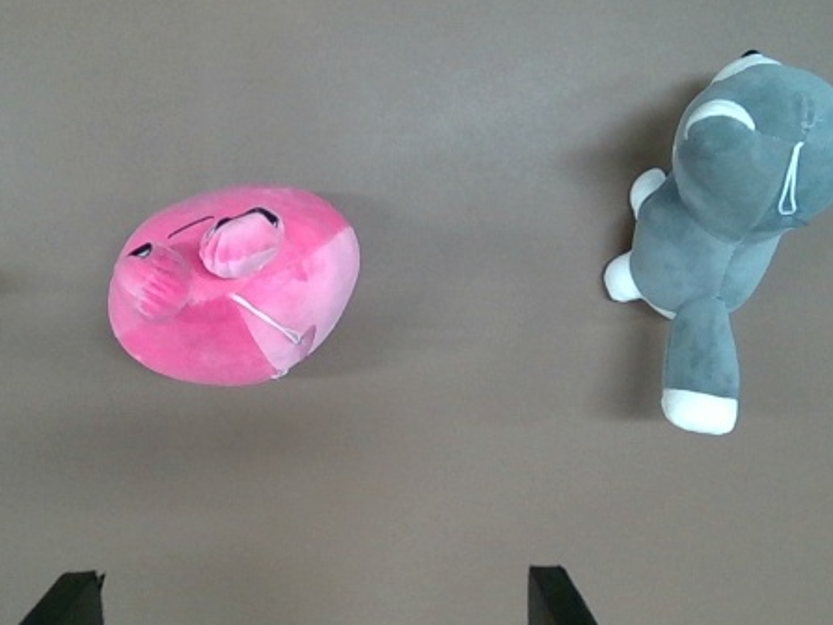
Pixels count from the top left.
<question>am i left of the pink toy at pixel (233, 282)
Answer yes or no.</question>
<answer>No</answer>
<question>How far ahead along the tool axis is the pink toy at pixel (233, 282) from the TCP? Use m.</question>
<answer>Approximately 0.311 meters</answer>
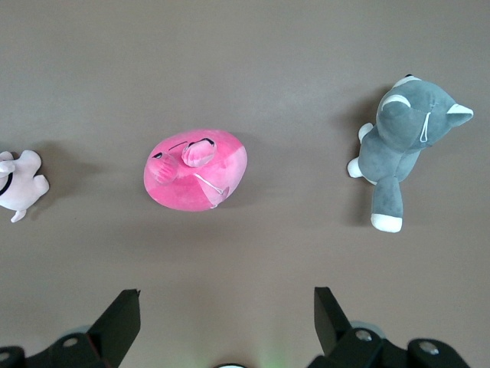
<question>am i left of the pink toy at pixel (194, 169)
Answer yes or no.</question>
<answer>No</answer>
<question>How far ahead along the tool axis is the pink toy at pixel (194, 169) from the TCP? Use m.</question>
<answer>Approximately 0.306 meters</answer>
